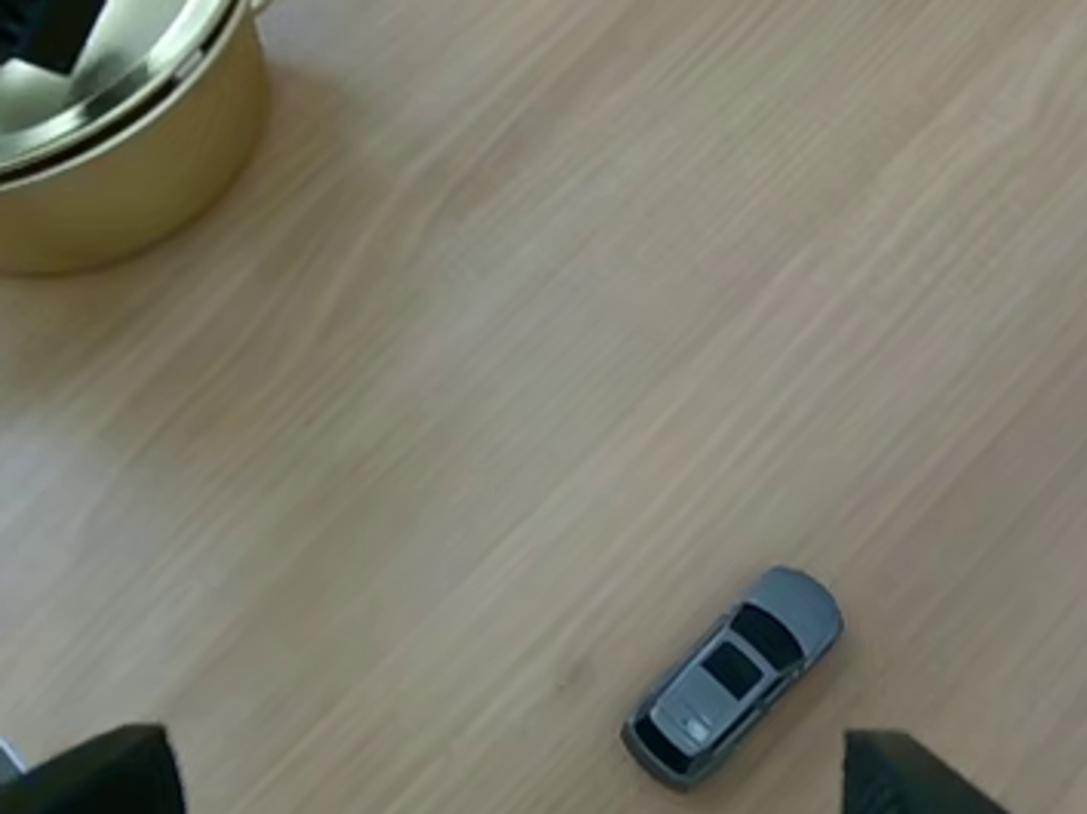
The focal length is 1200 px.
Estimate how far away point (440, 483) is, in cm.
35.5
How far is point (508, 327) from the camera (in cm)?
37.7
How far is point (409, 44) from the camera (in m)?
0.430
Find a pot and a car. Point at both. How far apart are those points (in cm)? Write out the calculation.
Pot: at (35, 176), depth ≈ 32.6 cm
Car: at (689, 723), depth ≈ 30.1 cm
Difference in the image plane ≈ 23.1 cm
Depth difference = 32.6 - 30.1 = 2.5 cm
Distance = √(difference in the image plane² + depth difference²) = √(23.1² + 2.5²) = 23.2 cm
